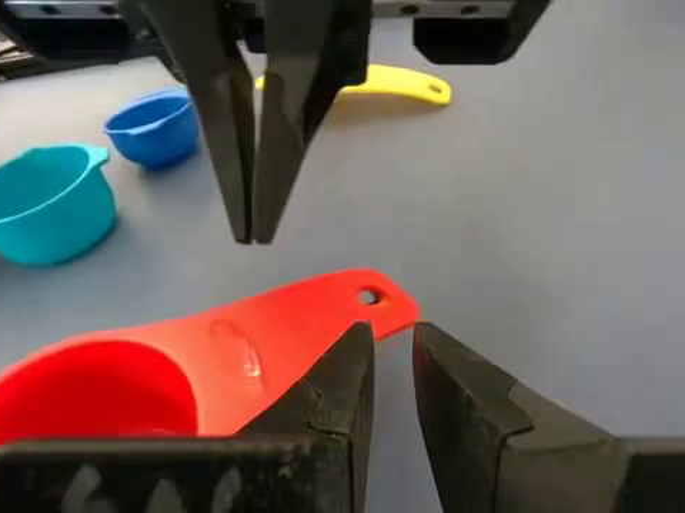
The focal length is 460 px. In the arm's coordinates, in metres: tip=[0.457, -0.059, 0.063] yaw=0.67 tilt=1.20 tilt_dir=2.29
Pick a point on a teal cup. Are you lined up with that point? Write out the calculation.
Teal cup: at (37, 227)
Where the gripper would land, going straight down: (408, 460)
Offset right in the image ≈ -0.170 m
Offset up in the image ≈ 0.112 m
Image right, in the arm's axes = (cos(yaw), sin(yaw)) = (cos(0.67), sin(0.67)) = (0.784, 0.621)
Image up, in the arm's axes = (-sin(yaw), cos(yaw)) = (-0.621, 0.784)
Move = offset right · image right + offset up · image up = -0.170 · (0.784, 0.621) + 0.112 · (-0.621, 0.784) = (-0.203, -0.018) m
Goal = tip + move = (0.457, -0.059) + (-0.203, -0.018) = (0.254, -0.077) m
Distance to move = √((-0.203)² + (-0.018)²) = 0.204 m
Lined up (within 0.02 m)? 0.204 ≥ 0.02, so no
